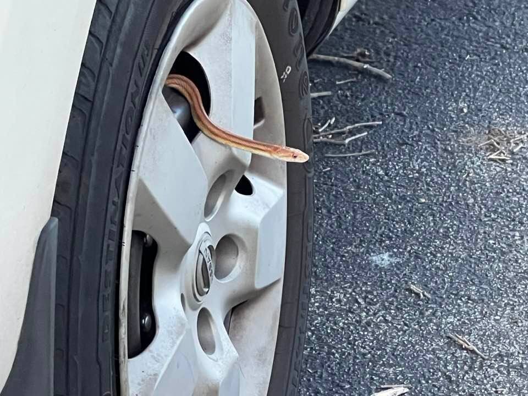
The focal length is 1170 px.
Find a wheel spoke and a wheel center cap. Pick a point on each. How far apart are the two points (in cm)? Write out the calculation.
Wheel spoke: at (169, 182), depth ≈ 87.0 cm
Wheel center cap: at (204, 265), depth ≈ 96.7 cm
Difference across the image ≈ 7.1 cm
Depth difference = 96.7 - 87.0 = 9.7 cm
Straight-line distance = √(difference across the image² + depth difference²) = √(7.1² + 9.7²) = 12.0 cm
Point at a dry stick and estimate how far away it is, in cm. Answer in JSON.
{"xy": [353, 65], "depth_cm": 169.9}
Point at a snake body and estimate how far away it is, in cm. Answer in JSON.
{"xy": [223, 132], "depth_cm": 95.4}
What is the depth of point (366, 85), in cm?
167.5
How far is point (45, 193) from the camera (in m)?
0.745
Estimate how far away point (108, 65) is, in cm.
78.8
